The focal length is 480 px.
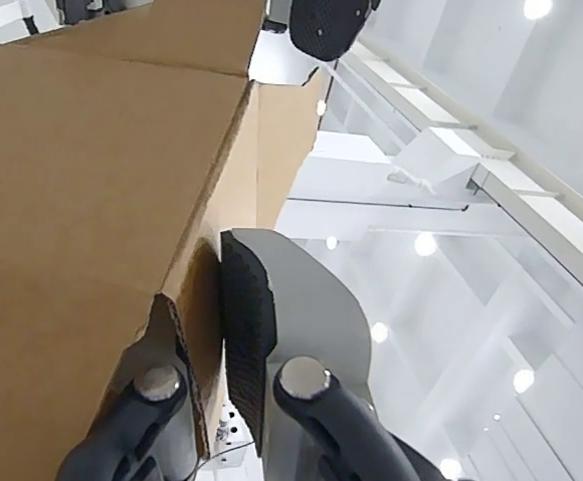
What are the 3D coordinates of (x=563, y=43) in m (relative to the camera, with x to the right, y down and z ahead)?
(2.832, -2.062, 5.299)

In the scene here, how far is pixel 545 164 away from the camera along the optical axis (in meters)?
5.37

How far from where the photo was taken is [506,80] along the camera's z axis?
5.79 meters

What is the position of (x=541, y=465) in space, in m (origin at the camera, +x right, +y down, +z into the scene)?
(2.454, 2.265, 4.779)

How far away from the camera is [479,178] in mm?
4912

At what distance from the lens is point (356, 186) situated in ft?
18.26

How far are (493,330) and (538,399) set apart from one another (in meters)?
0.78

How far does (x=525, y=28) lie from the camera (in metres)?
5.65

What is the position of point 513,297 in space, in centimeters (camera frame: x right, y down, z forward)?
(218.3, 60.9, 497.5)

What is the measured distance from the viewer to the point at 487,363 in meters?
5.33

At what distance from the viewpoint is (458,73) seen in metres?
6.48

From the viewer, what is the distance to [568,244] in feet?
13.28

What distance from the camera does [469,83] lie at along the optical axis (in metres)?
6.34
